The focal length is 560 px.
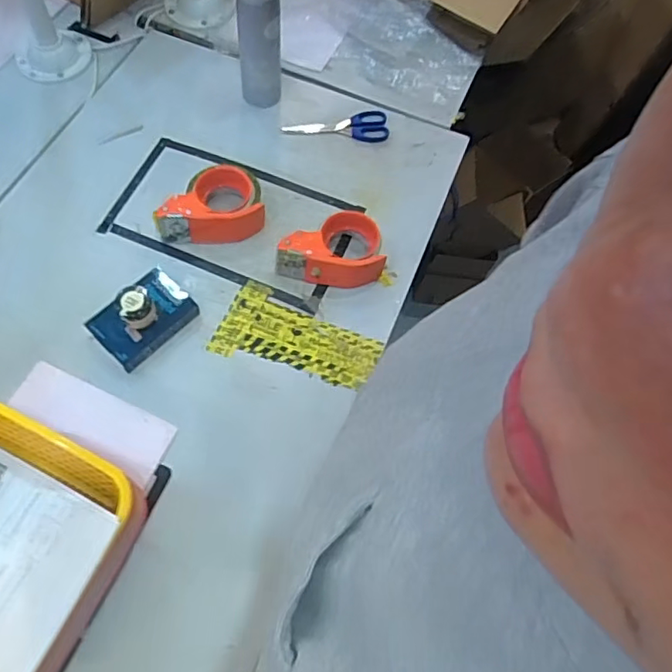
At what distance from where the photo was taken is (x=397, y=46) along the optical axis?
956 millimetres

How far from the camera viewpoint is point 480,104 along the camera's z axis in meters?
1.490

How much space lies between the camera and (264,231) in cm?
80.6

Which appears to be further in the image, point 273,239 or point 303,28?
point 303,28

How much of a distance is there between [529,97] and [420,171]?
2.723ft

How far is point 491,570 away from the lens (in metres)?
0.219

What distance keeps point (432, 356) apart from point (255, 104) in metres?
0.744

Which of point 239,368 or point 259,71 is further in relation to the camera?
point 259,71

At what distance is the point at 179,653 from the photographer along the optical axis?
0.595 metres

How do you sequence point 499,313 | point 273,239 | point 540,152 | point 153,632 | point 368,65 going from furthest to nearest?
1. point 540,152
2. point 368,65
3. point 273,239
4. point 153,632
5. point 499,313

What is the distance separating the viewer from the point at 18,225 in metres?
0.786

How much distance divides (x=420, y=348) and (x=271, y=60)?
675 mm

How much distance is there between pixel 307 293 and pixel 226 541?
328 millimetres

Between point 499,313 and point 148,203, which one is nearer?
point 499,313

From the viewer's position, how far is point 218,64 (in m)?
0.984

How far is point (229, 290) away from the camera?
775 millimetres

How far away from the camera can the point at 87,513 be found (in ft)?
1.763

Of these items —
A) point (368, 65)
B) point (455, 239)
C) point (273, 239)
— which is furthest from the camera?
point (455, 239)

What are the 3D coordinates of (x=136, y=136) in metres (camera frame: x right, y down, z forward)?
(-0.325, -0.325, 0.881)

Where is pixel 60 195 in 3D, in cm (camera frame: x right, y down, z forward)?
(-41.9, -21.5, 82.3)

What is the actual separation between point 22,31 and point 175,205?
1.587ft

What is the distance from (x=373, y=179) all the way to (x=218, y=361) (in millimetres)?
373

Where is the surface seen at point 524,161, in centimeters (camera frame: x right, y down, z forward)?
(54.9, -51.3, 164.9)
